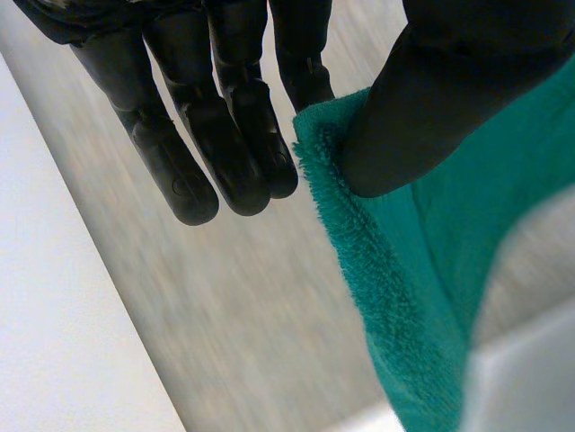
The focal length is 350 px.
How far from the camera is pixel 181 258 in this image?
2.045 feet

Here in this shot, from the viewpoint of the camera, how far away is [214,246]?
0.62m

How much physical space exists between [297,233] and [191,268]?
0.20m

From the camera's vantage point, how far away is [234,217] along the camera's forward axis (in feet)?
2.05

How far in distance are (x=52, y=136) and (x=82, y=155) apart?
0.07 meters

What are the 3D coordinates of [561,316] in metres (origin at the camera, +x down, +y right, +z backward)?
(0.163, 0.458, -0.585)

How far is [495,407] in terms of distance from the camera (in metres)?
0.50

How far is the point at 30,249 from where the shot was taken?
0.53m

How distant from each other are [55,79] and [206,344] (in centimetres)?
55.8

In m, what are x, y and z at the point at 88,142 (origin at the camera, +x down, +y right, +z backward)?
(-0.139, -0.365, -0.639)

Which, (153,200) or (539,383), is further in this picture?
(153,200)

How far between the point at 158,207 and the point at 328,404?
0.45m

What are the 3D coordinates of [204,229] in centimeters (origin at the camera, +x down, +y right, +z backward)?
(1.9, -14.9, -62.6)

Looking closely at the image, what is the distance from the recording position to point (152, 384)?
0.57 metres

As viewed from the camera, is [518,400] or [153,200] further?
[153,200]

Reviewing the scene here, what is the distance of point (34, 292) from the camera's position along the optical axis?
0.50 metres

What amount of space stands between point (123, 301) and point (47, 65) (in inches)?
18.06

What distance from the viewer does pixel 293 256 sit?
24.17 inches

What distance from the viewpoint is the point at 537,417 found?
1.504 feet

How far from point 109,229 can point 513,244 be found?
2.322 ft
